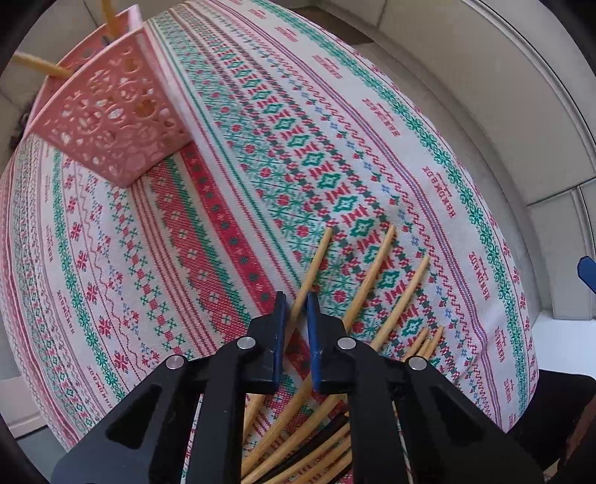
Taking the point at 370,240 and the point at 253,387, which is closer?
the point at 253,387

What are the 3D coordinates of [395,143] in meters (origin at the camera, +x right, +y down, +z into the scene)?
(0.066, -0.068, 0.135)

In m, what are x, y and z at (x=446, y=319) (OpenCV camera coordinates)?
(0.094, 0.048, 0.118)

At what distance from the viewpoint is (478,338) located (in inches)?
4.53

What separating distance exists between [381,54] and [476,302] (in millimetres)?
238

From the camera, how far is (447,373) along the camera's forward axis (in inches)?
4.40

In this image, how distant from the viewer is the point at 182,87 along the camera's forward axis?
142 millimetres

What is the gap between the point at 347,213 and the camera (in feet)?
0.416

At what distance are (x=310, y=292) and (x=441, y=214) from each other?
0.099 metres

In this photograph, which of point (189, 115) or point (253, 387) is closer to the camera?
point (253, 387)

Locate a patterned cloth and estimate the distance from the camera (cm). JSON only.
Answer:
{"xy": [335, 123], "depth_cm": 13.8}

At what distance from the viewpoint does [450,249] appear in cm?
12.5

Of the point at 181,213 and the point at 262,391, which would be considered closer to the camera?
the point at 262,391

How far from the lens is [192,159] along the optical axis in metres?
0.132

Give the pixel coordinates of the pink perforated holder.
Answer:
[112,119]

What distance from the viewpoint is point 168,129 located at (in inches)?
4.58

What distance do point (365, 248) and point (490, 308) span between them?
4.40 inches

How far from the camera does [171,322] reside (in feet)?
0.379

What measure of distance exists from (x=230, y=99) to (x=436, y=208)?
16.3cm
